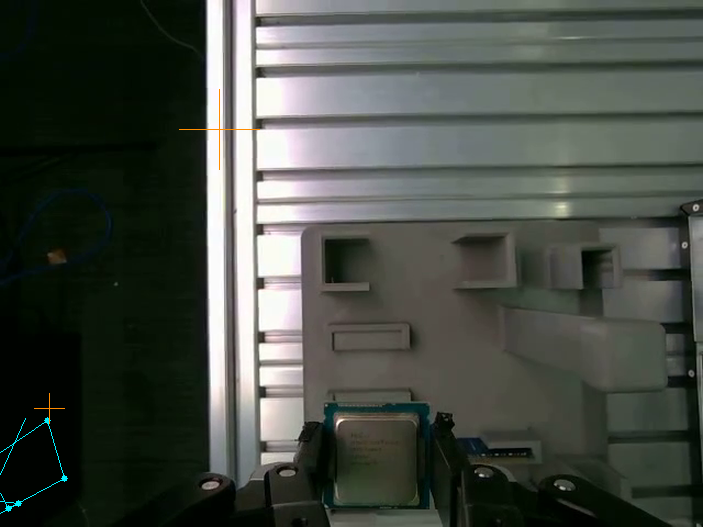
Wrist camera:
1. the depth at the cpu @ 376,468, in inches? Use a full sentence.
The z-distance from the camera to the cpu @ 376,468 is 6 inches.
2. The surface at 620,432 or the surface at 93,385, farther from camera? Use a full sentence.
When the surface at 620,432 and the surface at 93,385 are compared by camera distance, the farther is the surface at 93,385.
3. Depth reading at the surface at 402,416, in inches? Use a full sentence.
Along the camera's viewing axis, the surface at 402,416 is 6 inches out.
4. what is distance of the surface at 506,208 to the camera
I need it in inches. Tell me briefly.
The scene depth at the surface at 506,208 is 13 inches.
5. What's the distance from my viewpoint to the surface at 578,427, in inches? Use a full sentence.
The camera is separated from the surface at 578,427 by 12 inches.
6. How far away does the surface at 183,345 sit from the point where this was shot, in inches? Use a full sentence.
The estimated depth of the surface at 183,345 from the camera is 46 inches.
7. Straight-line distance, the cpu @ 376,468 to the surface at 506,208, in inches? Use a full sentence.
Between the cpu @ 376,468 and the surface at 506,208, the distance is 9 inches.
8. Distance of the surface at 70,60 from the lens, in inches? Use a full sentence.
The camera sees the surface at 70,60 at a depth of 47 inches.
